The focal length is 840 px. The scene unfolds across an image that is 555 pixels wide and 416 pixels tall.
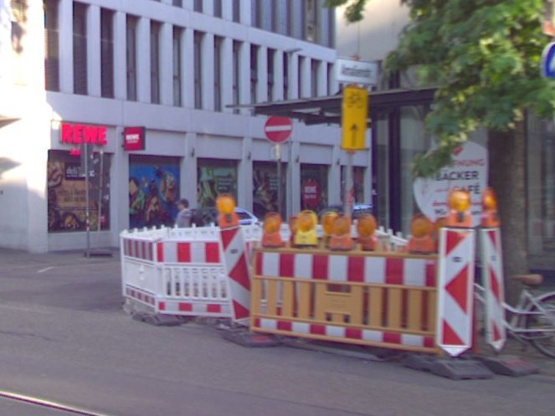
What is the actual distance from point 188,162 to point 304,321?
21.4 meters

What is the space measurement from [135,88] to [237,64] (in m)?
6.48

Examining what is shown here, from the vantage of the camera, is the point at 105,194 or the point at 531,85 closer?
the point at 531,85

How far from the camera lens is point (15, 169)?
23383 millimetres

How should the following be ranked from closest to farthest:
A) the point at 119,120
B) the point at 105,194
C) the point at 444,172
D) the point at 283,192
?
the point at 444,172, the point at 105,194, the point at 119,120, the point at 283,192

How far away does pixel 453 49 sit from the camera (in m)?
8.54

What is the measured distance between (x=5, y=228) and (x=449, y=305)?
59.9 feet

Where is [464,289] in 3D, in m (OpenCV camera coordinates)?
(1.60, 0.70, 7.93)

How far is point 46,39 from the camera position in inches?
956

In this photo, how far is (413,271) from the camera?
327 inches

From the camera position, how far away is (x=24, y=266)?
67.2ft

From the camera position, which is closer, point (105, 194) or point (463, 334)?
point (463, 334)

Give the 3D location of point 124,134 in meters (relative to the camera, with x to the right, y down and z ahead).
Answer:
(-4.91, -2.31, 26.52)

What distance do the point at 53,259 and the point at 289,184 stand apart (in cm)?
1571

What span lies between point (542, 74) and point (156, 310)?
21.6 ft

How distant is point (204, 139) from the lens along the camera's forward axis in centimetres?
3097

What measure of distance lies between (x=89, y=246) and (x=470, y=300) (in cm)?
1928

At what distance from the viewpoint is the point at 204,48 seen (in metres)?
30.9

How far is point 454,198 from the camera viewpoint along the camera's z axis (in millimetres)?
14143

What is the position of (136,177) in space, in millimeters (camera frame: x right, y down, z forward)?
(-4774, -983, 27871)

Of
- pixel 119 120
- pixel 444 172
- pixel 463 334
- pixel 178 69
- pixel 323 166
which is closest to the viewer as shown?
pixel 463 334

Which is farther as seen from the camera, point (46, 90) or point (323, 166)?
point (323, 166)

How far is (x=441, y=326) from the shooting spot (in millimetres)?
7814
